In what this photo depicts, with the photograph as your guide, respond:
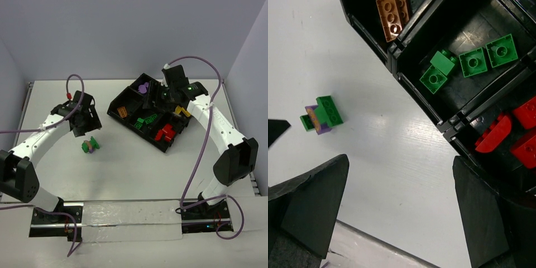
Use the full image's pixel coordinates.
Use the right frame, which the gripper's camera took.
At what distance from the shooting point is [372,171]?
446 millimetres

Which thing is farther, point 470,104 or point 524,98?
point 524,98

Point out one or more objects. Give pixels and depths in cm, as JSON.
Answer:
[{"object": "orange brick", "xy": [392, 17], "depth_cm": 32.8}, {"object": "tray", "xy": [417, 95], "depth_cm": 32.4}]

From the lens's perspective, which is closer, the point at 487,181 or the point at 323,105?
the point at 487,181

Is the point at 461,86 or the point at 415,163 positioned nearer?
the point at 461,86

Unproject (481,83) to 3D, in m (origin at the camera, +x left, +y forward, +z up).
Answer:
(-0.114, 0.309, 0.072)

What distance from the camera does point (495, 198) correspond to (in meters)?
0.076

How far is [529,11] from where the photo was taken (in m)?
0.203

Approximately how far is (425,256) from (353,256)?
0.667 ft

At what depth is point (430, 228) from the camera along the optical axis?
417 mm

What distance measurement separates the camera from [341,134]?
0.460 meters

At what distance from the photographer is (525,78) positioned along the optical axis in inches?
8.60

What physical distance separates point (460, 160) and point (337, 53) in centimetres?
36.1

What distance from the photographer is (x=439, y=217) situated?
1.320 feet

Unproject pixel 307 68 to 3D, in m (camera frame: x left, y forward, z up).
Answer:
(0.195, 0.457, 0.136)

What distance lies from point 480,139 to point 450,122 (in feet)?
0.232

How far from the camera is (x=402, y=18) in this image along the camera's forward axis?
1.061ft

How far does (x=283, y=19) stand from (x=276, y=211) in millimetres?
507
